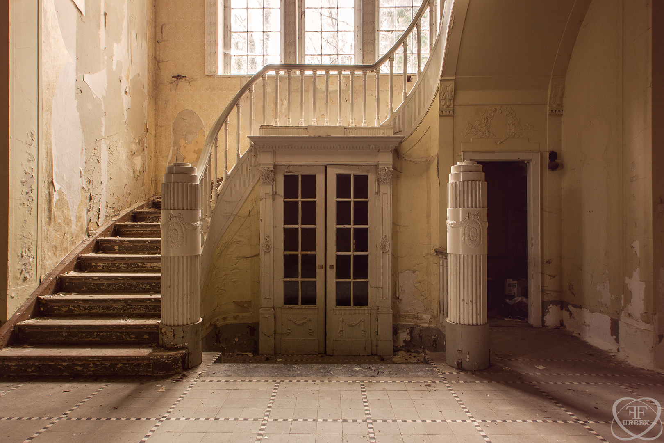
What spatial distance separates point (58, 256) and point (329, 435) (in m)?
3.61

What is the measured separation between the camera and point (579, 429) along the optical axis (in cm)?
219

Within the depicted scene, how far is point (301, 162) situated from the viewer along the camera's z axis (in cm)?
434

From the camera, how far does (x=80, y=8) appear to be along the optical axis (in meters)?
4.14

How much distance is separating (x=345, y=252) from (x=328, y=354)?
1319 millimetres

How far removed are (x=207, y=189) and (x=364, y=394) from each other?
112 inches

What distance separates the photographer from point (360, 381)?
2889mm

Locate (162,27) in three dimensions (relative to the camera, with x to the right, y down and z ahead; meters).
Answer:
(-3.14, -3.60, 6.28)

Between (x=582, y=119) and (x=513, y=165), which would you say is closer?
(x=582, y=119)

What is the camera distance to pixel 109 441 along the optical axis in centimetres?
207

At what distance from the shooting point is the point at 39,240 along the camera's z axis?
3498mm

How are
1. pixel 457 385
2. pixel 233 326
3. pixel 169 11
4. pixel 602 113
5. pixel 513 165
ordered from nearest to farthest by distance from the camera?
1. pixel 457 385
2. pixel 602 113
3. pixel 233 326
4. pixel 513 165
5. pixel 169 11

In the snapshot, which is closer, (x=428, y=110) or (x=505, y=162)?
(x=428, y=110)

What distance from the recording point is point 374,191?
14.3ft

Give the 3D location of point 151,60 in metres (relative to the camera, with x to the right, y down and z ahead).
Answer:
(-3.27, -2.91, 6.11)

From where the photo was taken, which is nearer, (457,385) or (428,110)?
(457,385)

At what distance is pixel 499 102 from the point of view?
4.23 m

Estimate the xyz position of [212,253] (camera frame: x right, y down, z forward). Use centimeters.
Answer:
(-154, 41, 434)

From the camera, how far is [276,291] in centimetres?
437

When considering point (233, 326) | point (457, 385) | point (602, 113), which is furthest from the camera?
point (233, 326)

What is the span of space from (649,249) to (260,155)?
13.6 ft

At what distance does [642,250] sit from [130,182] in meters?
6.54

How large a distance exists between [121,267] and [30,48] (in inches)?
95.1
